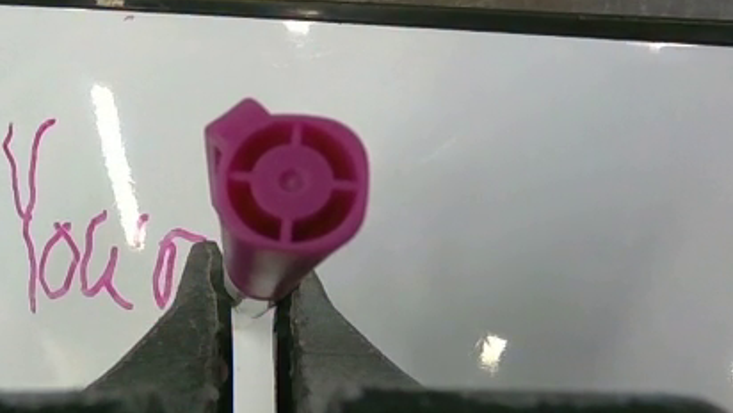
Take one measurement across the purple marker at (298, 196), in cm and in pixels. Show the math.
True size ≈ 1.4 cm
Endpoints: (212, 204), (367, 191)
Size in the image = √((367 - 212)² + (204 - 191)²) = 156 px
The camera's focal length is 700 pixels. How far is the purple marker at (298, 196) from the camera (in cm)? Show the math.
Distance = focal length × true size / size in the image = 700 × 1.4 / 156 = 6.3 cm
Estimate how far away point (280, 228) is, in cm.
6.2
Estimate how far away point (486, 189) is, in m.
0.179
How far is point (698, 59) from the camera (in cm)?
15.5
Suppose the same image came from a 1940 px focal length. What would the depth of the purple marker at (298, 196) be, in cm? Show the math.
Distance = focal length × true size / size in the image = 1940 × 1.4 / 156 = 17.4 cm
